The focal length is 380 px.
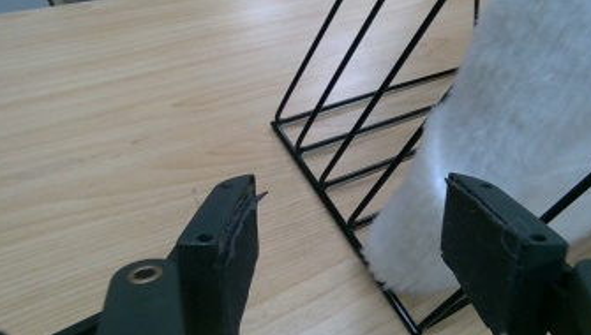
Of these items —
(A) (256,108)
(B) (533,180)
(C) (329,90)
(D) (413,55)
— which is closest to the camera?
(B) (533,180)

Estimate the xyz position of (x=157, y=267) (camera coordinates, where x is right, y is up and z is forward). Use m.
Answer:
(-0.025, -0.018, 0.069)

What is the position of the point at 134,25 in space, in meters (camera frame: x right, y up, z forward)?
(-0.142, 0.125, 0.348)

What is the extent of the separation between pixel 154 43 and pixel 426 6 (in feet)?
0.90

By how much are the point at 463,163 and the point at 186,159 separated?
0.537 feet

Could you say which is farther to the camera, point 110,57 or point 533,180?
point 110,57

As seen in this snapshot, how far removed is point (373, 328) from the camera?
0.584 ft

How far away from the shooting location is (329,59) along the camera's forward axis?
0.33 metres

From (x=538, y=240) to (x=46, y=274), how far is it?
0.21m

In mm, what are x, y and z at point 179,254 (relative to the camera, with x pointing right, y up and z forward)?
(-22, -16, 72)

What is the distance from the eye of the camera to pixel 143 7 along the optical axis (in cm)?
36.9

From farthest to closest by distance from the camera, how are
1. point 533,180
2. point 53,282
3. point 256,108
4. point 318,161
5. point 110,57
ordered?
point 110,57
point 256,108
point 318,161
point 53,282
point 533,180

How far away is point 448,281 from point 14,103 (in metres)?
0.30

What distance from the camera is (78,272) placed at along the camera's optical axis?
7.57 inches

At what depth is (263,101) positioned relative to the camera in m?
0.29

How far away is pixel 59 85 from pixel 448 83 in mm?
300

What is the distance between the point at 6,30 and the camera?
0.33 meters

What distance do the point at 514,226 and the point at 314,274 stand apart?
0.442ft

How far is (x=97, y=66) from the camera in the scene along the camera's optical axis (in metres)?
0.30

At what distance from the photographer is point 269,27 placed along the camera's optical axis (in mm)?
357

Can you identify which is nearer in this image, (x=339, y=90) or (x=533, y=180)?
(x=533, y=180)

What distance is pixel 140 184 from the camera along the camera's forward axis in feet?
0.76
